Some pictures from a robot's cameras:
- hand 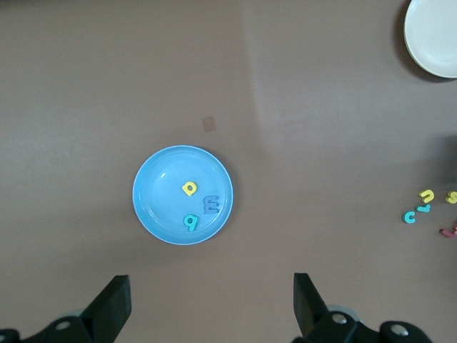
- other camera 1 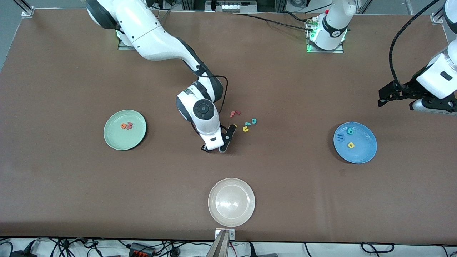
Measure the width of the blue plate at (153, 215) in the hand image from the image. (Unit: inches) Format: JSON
{"value_in": 7.8}

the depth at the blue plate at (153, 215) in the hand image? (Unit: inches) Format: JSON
{"value_in": 22.1}

